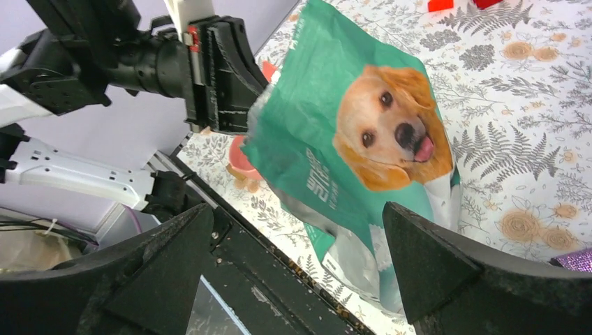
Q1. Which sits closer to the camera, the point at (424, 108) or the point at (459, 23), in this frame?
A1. The point at (424, 108).

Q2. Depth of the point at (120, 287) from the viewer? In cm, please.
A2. 7.4cm.

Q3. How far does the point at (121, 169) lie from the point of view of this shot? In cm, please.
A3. 52.7cm.

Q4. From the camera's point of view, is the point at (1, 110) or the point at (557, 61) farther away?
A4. The point at (557, 61).

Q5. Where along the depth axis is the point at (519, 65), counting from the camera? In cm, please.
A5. 50.6cm.

